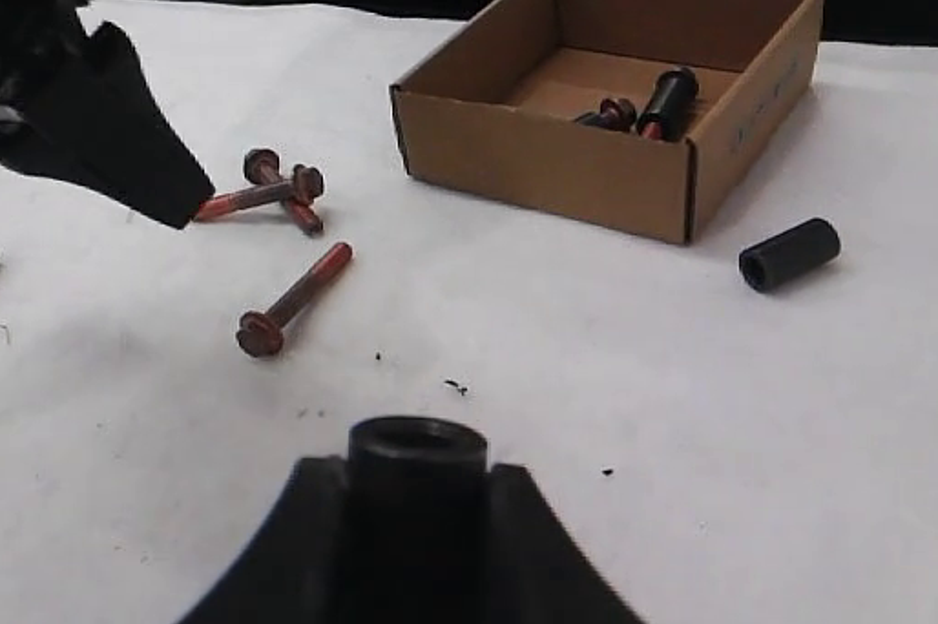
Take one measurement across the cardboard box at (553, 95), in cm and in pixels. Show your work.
Physical size ≈ 17.9 cm
Edges: (403, 80), (782, 118)
Apparent size = √((782 - 403)² + (118 - 80)²) = 381 px
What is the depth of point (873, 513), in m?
0.26
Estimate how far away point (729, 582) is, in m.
0.26
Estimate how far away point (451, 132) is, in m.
0.41
